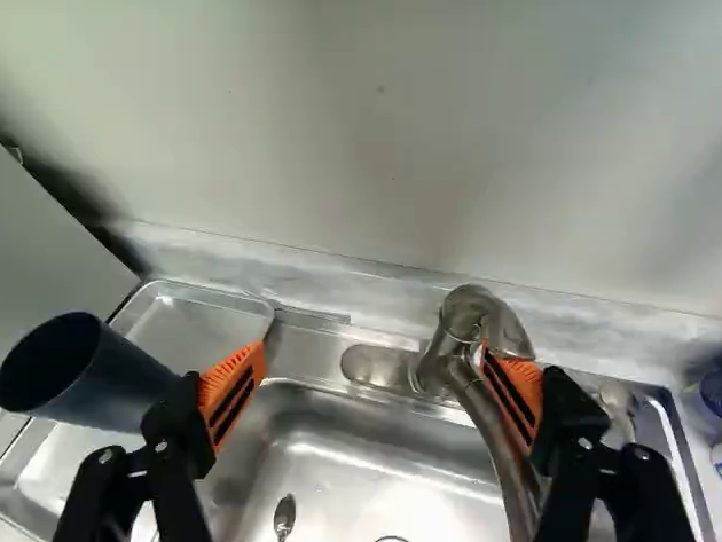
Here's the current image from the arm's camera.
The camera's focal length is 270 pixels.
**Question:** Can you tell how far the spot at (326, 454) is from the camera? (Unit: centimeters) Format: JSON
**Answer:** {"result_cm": 47.6}

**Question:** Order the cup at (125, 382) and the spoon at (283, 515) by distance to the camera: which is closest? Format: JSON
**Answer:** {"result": "cup"}

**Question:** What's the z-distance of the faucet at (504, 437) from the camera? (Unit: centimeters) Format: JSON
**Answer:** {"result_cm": 16.0}

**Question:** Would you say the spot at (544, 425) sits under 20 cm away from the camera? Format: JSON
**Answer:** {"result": true}

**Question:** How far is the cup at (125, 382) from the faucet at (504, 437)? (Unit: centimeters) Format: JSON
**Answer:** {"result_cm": 31.8}

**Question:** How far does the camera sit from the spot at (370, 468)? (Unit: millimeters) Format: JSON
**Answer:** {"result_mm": 460}

